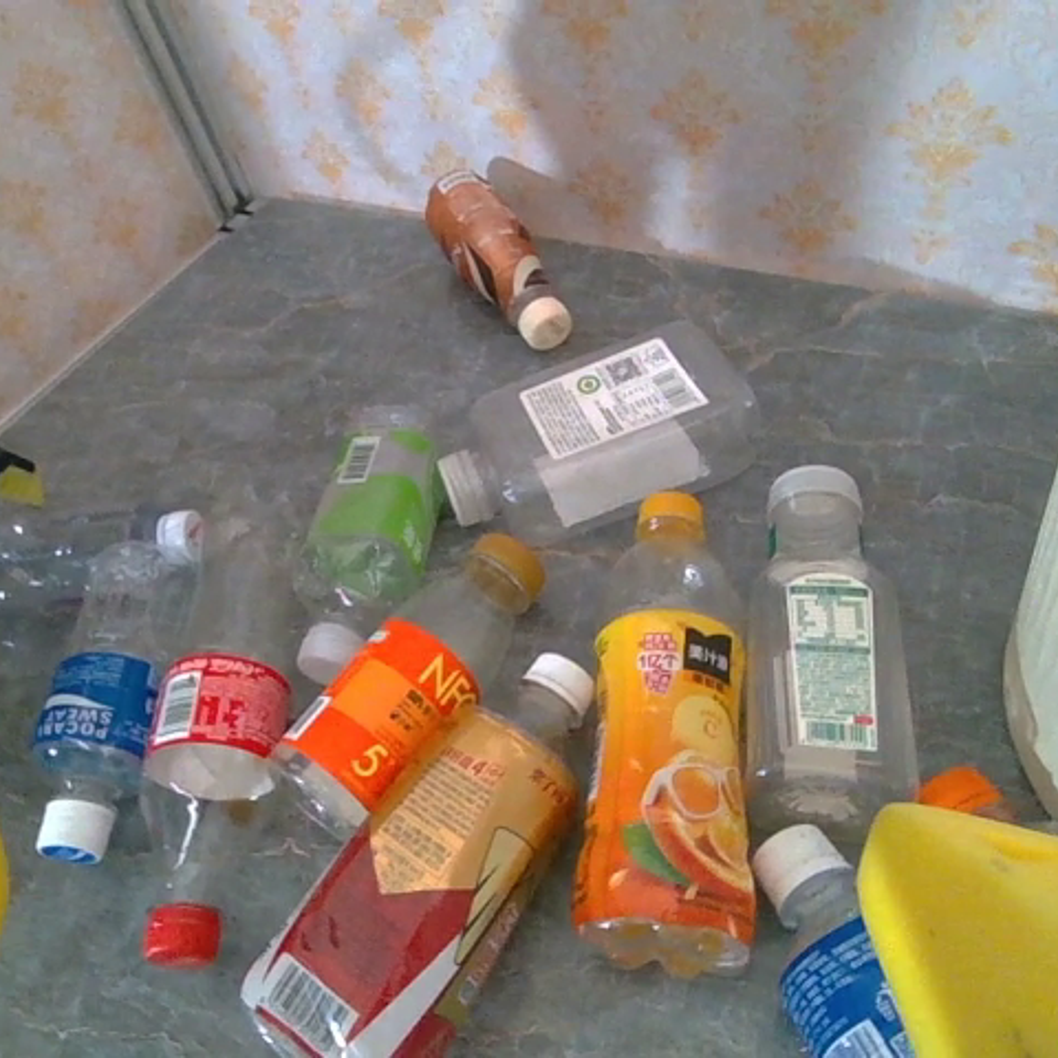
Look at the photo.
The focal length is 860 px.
Input: Were the white-labelled bottle at (829,754) swapped with the orange juice bottle at (664,887), would the white-labelled bottle at (829,754) move toward the left side of the frame?
Output: Yes
Input: If the blue-and-white label at (100,704) were dragged vertically to the bottom of the photo, would the bottom-left quarter contain it?
Output: Yes
Input: If you kept only the pixel columns with index above width / 2, would the barcode label at (300,1001) still be visible?
Output: No
Input: Splitting the image with a vertical line between the white-labelled bottle at (829,754) and the blue-and-white label at (100,704), is the white-labelled bottle at (829,754) in the right or left part?
Output: Right
